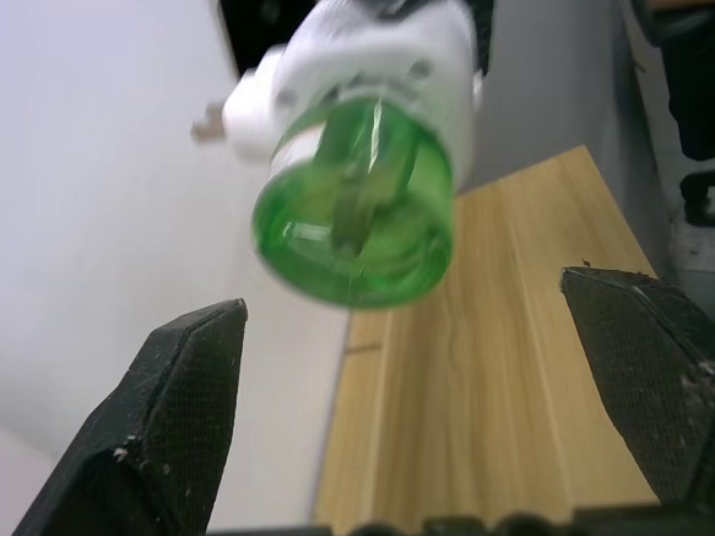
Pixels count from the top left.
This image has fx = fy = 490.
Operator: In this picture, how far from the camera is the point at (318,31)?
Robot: About 4.8 inches.
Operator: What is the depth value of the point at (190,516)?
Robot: About 2.7 inches.
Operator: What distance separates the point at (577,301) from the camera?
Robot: About 3.9 inches.
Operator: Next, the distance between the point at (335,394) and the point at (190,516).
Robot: About 14.9 inches.
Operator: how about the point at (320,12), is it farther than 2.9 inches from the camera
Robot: Yes.
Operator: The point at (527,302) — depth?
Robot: About 15.5 inches.
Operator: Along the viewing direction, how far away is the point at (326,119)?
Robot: About 4.4 inches.
